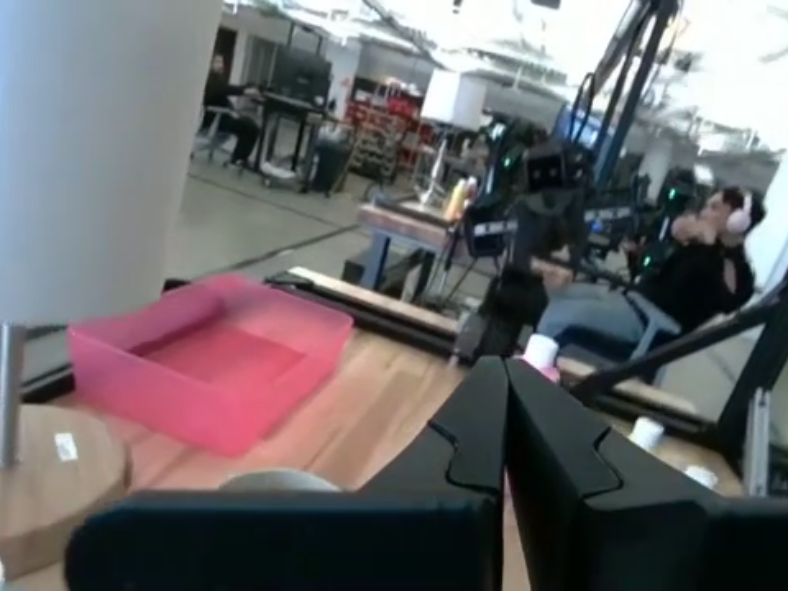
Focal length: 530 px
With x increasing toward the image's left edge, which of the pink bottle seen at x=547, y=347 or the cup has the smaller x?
The pink bottle
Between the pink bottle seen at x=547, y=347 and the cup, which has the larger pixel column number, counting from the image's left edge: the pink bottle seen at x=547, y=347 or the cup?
The pink bottle
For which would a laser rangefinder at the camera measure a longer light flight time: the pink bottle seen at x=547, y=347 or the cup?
The pink bottle
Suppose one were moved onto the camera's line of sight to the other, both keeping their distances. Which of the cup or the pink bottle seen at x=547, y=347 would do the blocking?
The cup
